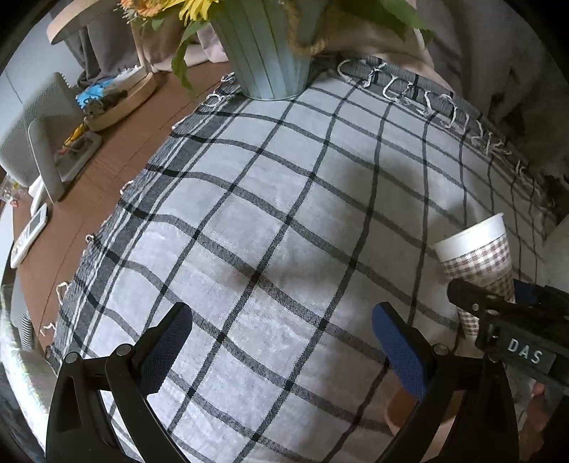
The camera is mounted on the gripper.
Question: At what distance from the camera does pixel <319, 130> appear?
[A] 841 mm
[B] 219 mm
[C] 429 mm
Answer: B

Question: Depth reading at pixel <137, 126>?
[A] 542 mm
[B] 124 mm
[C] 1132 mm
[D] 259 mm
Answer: D

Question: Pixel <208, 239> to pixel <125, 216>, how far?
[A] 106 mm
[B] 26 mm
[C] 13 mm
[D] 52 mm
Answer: A

